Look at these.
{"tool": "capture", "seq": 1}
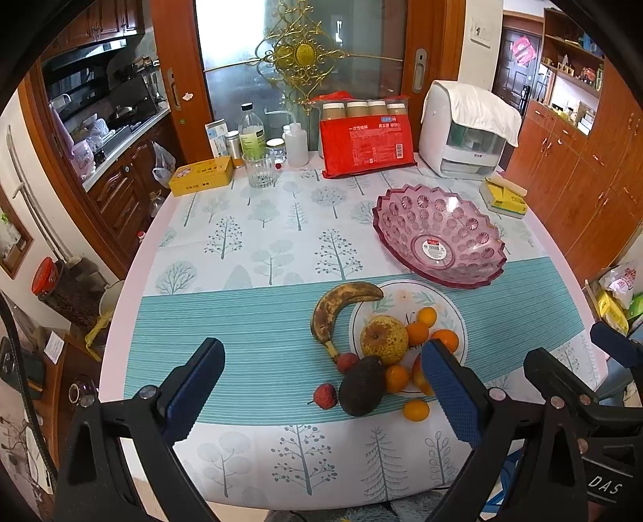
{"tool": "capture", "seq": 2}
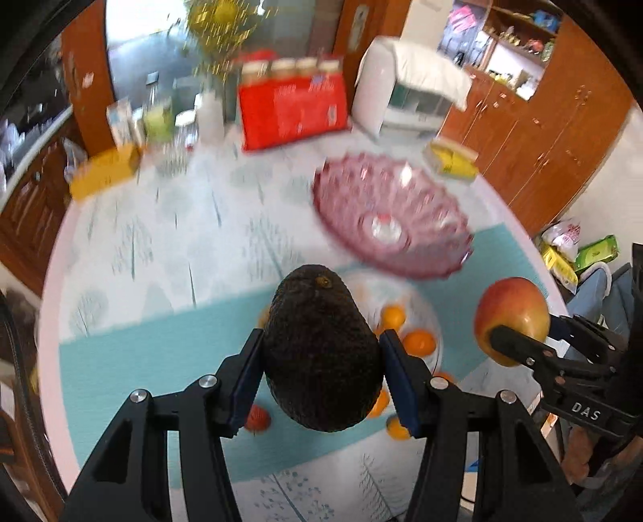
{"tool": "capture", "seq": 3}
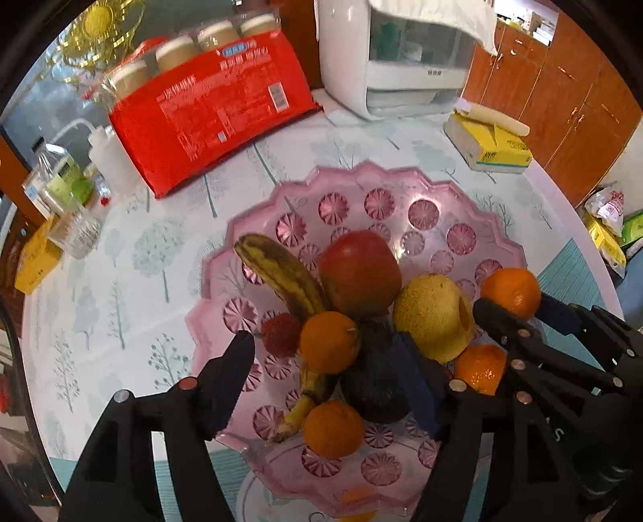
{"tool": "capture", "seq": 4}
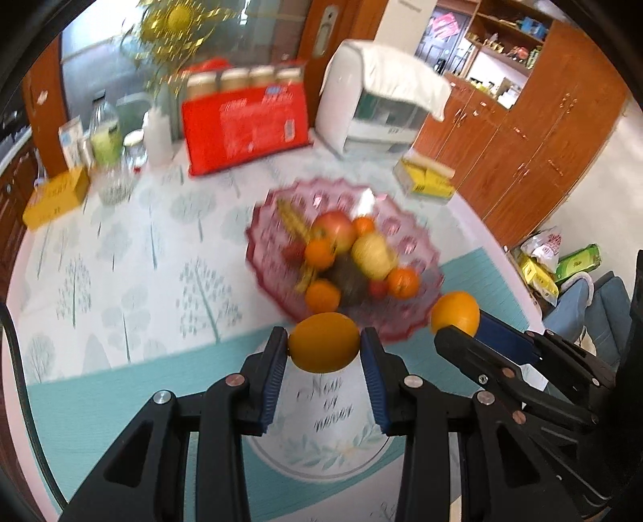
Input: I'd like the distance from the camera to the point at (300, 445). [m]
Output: 0.230
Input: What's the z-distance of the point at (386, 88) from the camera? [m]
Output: 0.381
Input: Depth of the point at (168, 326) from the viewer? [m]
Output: 0.267
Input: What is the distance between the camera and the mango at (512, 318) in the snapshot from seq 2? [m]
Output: 0.131
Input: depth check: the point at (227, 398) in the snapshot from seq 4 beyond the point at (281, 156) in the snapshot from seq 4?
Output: no
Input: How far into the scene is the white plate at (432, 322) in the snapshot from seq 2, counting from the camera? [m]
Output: 0.335
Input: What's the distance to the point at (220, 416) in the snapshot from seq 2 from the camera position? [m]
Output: 0.063
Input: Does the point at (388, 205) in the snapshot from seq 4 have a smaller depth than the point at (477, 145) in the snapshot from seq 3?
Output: no
